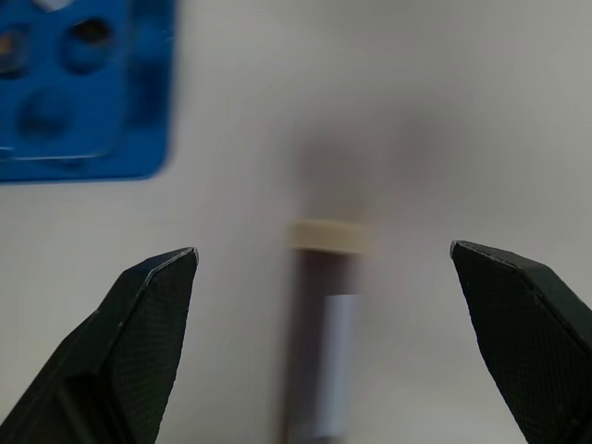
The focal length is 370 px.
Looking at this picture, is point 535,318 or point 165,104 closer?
point 535,318

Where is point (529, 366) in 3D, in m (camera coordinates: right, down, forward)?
(0.046, 0.028, 0.069)

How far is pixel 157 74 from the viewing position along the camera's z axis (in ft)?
0.645

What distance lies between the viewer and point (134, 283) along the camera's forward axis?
0.234 ft

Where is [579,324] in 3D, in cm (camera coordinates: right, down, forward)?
(4.9, 1.7, 6.0)

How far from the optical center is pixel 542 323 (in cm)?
6.6

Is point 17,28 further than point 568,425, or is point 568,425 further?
point 17,28

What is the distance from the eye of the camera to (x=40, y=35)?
171mm

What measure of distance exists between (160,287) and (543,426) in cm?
7.8

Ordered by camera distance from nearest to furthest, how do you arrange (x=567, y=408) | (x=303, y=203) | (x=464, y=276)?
1. (x=567, y=408)
2. (x=464, y=276)
3. (x=303, y=203)

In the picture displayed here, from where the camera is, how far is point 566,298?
6.5 cm

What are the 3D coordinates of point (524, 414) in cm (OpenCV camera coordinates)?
(4.6, 3.8, 7.0)

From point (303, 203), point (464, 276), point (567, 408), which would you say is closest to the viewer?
point (567, 408)

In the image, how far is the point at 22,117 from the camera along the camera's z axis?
166 millimetres

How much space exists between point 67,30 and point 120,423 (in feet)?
0.601

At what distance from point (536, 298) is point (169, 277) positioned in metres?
0.075

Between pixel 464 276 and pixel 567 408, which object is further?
pixel 464 276

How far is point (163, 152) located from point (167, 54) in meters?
0.056

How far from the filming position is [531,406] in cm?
6.9

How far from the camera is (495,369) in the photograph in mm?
80

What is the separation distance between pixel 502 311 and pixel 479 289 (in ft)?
0.033

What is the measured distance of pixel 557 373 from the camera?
6.2 centimetres
